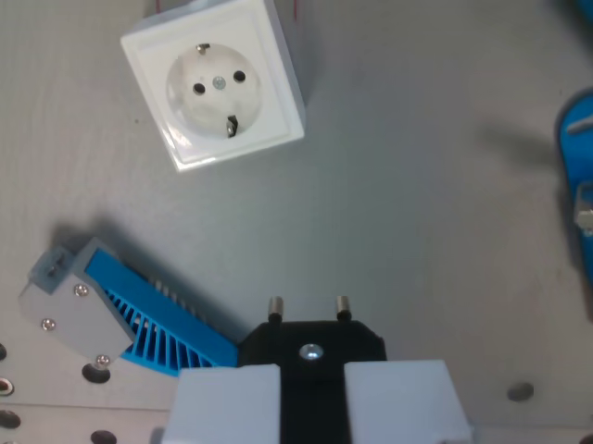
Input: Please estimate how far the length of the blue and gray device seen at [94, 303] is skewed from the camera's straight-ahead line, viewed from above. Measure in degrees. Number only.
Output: 44
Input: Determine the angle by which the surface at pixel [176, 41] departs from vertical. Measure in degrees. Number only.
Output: 73
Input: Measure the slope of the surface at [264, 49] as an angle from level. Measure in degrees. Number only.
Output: 12
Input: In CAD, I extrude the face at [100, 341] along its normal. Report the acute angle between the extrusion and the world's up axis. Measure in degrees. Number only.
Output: 3
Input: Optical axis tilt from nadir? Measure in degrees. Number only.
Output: 26
